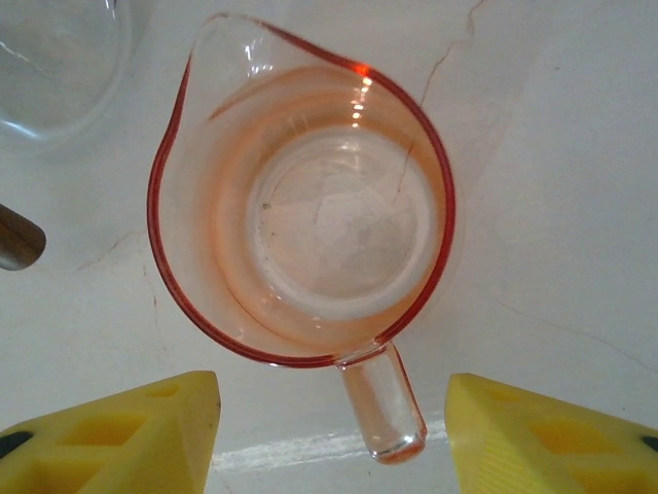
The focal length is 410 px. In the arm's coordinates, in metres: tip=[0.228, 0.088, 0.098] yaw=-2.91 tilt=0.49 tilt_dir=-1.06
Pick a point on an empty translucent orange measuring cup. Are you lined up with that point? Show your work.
Empty translucent orange measuring cup: pixel (308, 206)
Spot straight below the gripper: (360, 326)
Offset right in the image ~ -0.024 m
Offset up in the image ~ 0.053 m
Image right, in the arm's axes = (cos(yaw), sin(yaw)) = (cos(-2.91), sin(-2.91)) = (-0.973, -0.230)
Image up, in the arm's axes = (-sin(yaw), cos(yaw)) = (0.230, -0.973)
Move = offset right * image right + offset up * image up = -0.024 * (-0.973, -0.230) + 0.053 * (0.230, -0.973) = (0.036, -0.046) m
Target = tip + move = (0.228, 0.088) + (0.036, -0.046) = (0.264, 0.042) m
Distance to move = sqrt(0.036**2 + (-0.046)**2) = 0.058 m
Lined up (within 0.02 m)? 0.058 >= 0.02, so no
